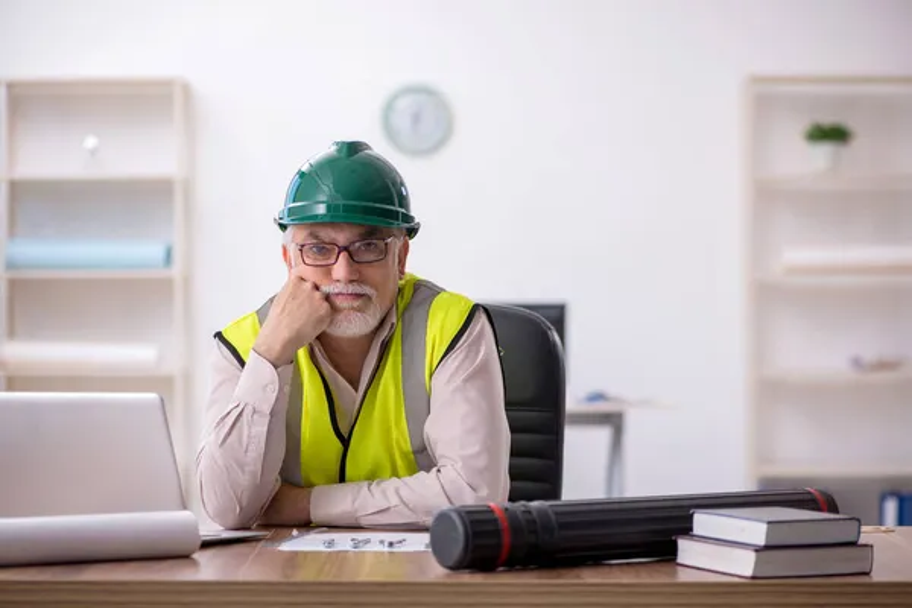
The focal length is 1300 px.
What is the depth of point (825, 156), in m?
5.36
